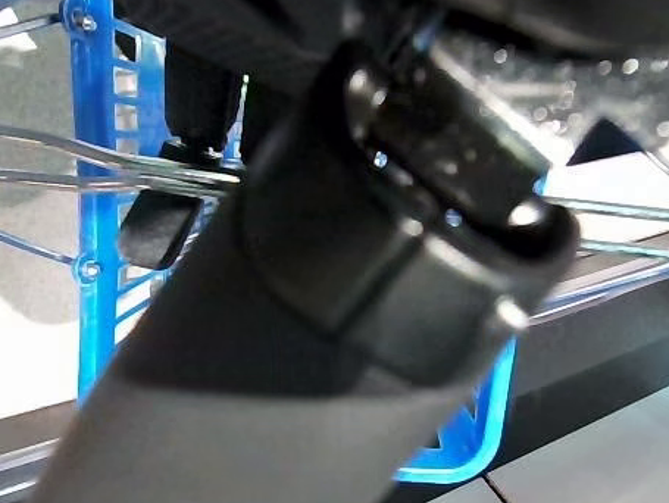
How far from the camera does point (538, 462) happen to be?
0.752 meters

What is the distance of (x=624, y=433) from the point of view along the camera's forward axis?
78.6 cm

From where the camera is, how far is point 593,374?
2.515ft

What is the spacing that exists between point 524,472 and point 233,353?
84.9 cm

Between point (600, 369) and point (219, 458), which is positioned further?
point (600, 369)

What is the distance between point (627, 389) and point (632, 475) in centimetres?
17.6

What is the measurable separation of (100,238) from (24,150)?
360mm

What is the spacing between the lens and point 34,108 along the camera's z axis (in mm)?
480

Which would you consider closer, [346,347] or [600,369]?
[346,347]

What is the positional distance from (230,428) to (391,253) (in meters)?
0.029

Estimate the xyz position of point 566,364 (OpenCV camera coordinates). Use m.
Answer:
(0.398, 0.192, 0.726)

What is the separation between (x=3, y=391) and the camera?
568 mm

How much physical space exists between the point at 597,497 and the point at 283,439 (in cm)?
85.3

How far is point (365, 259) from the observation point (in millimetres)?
49

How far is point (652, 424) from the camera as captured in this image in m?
0.796

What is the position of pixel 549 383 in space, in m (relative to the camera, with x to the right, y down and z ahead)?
(0.367, 0.225, 0.728)

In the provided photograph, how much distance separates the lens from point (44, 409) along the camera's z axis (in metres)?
0.580

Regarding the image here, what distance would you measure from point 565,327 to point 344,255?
29.68 inches

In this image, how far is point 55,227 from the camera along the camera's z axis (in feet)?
1.722

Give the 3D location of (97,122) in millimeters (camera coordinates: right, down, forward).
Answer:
(-105, -58, 206)
